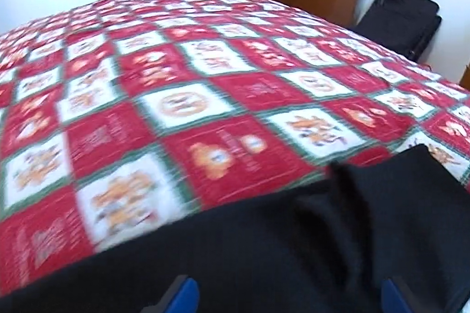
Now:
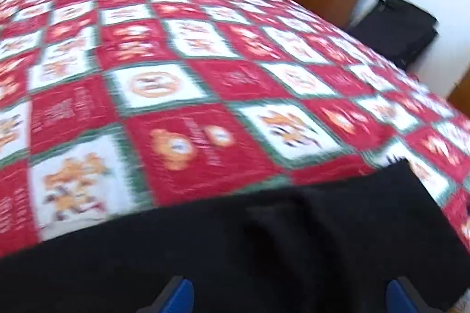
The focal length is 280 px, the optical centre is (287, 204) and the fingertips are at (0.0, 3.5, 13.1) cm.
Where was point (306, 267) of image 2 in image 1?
[351, 246]
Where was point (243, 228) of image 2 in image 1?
[296, 215]
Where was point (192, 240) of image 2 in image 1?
[244, 234]
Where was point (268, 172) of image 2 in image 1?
[302, 171]
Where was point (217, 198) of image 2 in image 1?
[260, 197]
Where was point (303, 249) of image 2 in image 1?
[347, 229]
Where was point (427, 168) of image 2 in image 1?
[448, 151]
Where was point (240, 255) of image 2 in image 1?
[288, 244]
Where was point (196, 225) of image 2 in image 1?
[246, 221]
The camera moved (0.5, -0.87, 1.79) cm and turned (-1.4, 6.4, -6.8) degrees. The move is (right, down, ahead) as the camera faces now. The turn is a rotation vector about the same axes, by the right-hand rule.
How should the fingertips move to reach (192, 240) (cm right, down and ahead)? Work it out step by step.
Same point in image 1: (244, 234)
Lens distortion: small
Corrected for the turn = (244, 234) rotated by (1.4, -6.4, 6.8) degrees = (209, 220)
Shift in y = 220 - 240 = -20 px
Pixels from centre = 220 - 204 = 16 px
Depth = (focal length * move down - pixels from centre * move ahead) / shift = (280 * (-0.87) - 16 * 1.79) / (-20) = (-243.6 - 28.64) / (-20) = -272.24 / (-20) = 13.6 cm
Right of the camera: about -4.9 cm
Down from the camera: about 1.8 cm
From the fingertips = (right, down, depth) - fingertips = (-4.9, 1.8, 13.6) - (0.0, 3.5, 13.1) = (-4.9, -1.7, 0.5) cm
Between the fingers? maybe
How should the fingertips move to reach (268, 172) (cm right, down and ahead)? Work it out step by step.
Same point in image 1: (302, 171)
Lens distortion: small
Corrected for the turn = (302, 171) rotated by (1.4, -6.4, 6.8) degrees = (275, 164)
Shift in y = 164 - 172 = -8 px, too small to triangulate
Depth: about 20.5 cm
Right of the camera = (x - centre x) * depth / focal length = (268 - 287) * 20.5 / 280 = -1.4 cm
Down from the camera = (y - centre y) * depth / focal length = (172 - 204) * 20.5 / 280 = -2.3 cm
From the fingertips = (right, down, depth) - fingertips = (-1.4, -2.3, 20.5) - (0.0, 3.5, 13.1) = (-1.4, -5.8, 7.4) cm
Between the fingers? no
